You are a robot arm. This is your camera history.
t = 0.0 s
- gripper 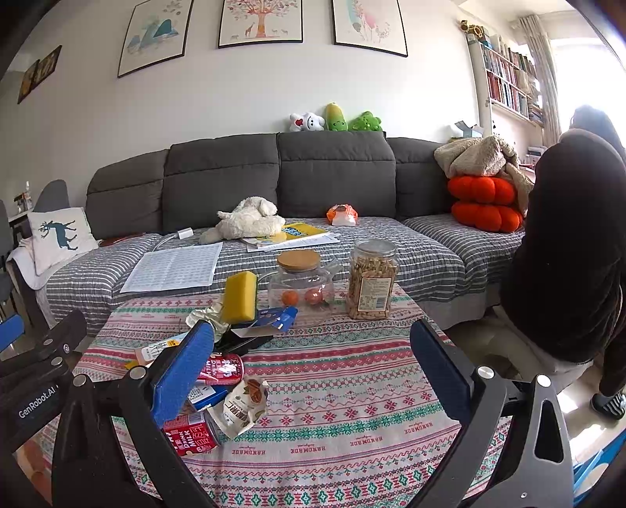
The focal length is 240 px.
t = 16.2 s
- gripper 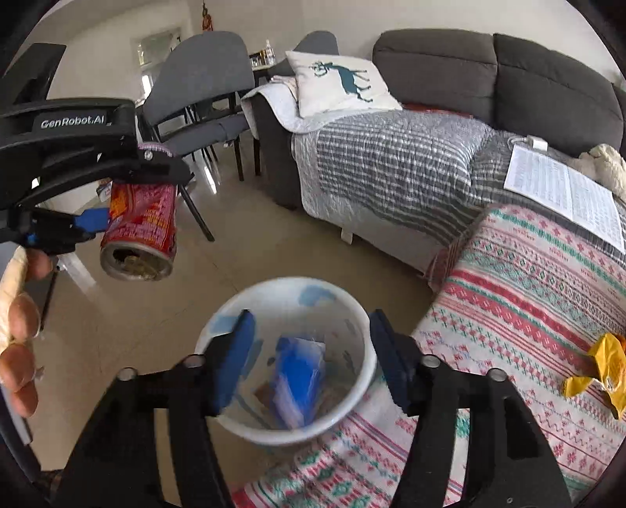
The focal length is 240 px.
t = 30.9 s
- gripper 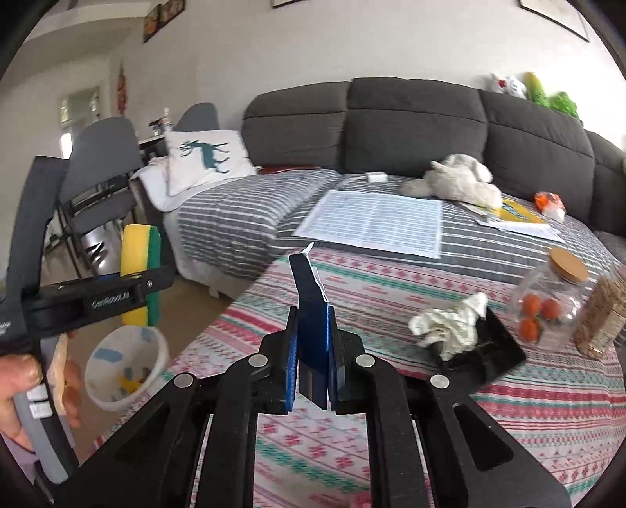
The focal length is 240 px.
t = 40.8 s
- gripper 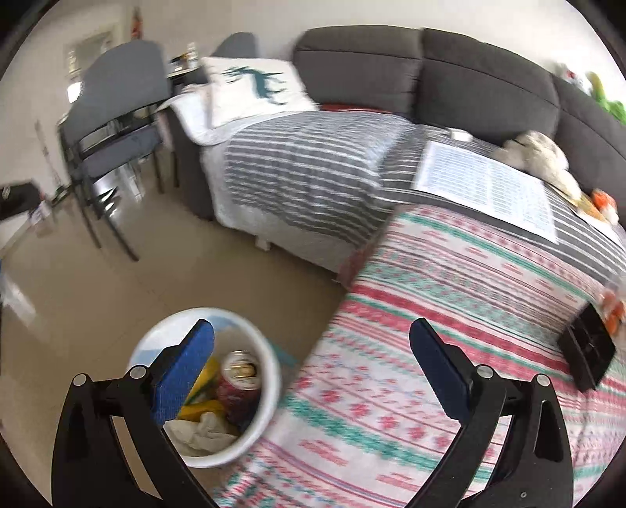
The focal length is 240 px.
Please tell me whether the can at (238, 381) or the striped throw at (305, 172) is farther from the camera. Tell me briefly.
The striped throw, by depth.
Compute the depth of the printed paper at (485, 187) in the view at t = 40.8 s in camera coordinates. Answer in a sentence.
It's roughly 35.1cm from the lens.
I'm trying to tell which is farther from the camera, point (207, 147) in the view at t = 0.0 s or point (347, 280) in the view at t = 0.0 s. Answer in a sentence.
Point (207, 147) in the view at t = 0.0 s is the more distant one.
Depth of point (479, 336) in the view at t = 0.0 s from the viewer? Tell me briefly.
Estimated at 68.5cm.
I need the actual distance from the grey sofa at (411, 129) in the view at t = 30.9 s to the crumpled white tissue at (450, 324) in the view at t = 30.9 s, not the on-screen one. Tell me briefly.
78.3cm or so.
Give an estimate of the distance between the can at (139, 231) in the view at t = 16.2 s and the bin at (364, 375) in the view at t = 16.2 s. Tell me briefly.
~19.1cm
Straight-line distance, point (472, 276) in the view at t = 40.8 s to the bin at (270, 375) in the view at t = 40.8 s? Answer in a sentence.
They're about 27.6cm apart.
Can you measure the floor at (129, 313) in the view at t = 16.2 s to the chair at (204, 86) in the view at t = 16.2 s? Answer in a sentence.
My estimate is 86.4cm.
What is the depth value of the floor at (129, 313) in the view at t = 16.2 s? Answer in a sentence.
I'd estimate 70.3cm.
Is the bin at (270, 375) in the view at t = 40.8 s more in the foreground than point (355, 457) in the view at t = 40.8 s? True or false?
False.
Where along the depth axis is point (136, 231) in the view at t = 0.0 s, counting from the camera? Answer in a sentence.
It's roughly 94.0cm from the lens.
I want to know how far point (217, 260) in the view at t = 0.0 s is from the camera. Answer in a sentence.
It's roughly 62.1cm from the lens.
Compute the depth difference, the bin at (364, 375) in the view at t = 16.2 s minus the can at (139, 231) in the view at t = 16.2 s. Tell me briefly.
By about 8.0cm.
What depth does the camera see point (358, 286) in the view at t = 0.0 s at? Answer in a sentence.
Point (358, 286) in the view at t = 0.0 s sits about 45.4cm away.
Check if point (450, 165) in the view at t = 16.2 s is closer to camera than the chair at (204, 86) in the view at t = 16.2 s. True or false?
True.
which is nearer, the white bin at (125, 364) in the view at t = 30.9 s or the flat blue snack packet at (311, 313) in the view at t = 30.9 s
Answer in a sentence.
It's the flat blue snack packet.
